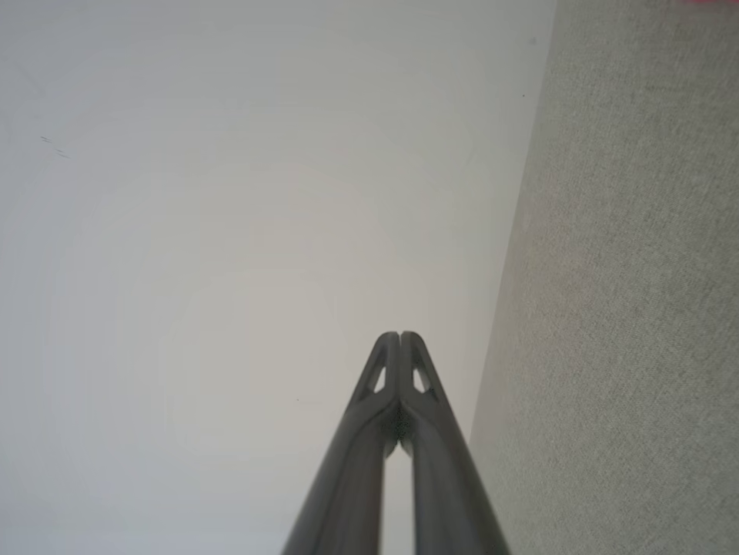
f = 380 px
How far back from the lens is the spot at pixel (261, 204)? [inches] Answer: 24.6 in
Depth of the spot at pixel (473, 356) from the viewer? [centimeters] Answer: 76.4 cm
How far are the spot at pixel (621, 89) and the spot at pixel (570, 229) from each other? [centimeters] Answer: 8.9 cm
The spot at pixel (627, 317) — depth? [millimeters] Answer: 190 mm
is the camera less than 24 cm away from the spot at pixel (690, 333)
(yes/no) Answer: Yes
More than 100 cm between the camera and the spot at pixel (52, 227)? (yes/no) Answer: No
